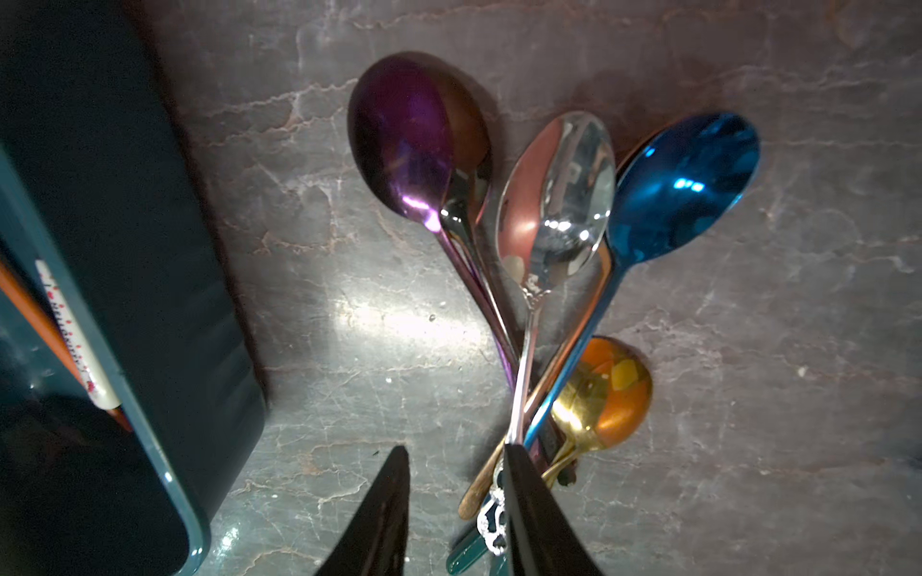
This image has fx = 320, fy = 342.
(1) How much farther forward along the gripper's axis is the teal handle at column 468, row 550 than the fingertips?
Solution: 50 millimetres
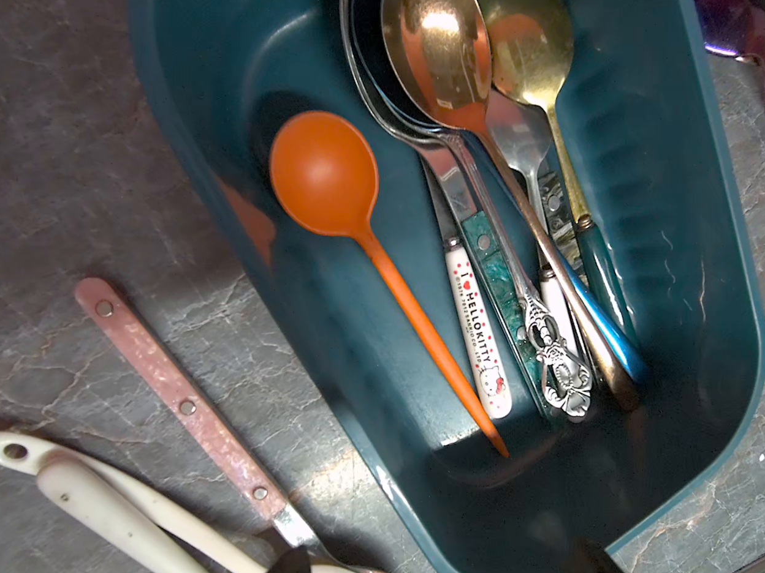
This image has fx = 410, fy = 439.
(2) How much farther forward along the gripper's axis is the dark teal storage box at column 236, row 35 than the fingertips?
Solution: 110 millimetres
